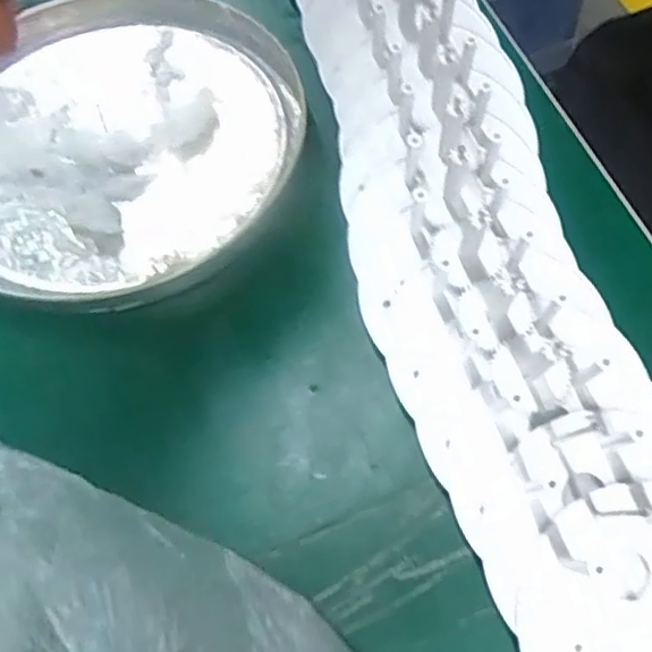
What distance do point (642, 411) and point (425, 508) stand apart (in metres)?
0.06

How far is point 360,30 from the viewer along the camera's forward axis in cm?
24.2

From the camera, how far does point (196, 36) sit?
0.868 feet

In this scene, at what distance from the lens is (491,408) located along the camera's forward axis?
0.18 metres

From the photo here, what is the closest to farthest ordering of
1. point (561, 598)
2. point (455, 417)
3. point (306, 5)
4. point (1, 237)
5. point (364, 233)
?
point (561, 598)
point (455, 417)
point (364, 233)
point (1, 237)
point (306, 5)

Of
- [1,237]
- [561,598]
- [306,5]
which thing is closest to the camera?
[561,598]

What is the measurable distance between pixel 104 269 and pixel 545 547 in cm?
15.1

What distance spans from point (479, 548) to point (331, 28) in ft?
0.60

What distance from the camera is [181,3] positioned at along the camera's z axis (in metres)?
0.26

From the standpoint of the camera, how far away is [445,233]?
19.5 centimetres

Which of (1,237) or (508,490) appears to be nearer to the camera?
(508,490)

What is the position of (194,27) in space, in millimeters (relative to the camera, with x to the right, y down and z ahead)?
(-47, -112, 265)

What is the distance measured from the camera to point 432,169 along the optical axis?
0.20 m

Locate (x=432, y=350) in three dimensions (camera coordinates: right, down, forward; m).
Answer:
(0.030, 0.006, 0.188)

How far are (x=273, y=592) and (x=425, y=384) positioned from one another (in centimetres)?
6.4

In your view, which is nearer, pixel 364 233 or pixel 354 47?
pixel 364 233

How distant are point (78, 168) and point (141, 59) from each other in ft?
0.17

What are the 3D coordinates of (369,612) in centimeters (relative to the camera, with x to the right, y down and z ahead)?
(1.1, 6.9, 16.8)

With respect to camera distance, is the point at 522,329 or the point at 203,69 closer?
the point at 522,329

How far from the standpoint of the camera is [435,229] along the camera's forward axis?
197mm

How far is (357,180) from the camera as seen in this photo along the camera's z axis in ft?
0.71

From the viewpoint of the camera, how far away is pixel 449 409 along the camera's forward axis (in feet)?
0.59

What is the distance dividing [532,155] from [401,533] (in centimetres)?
12.5
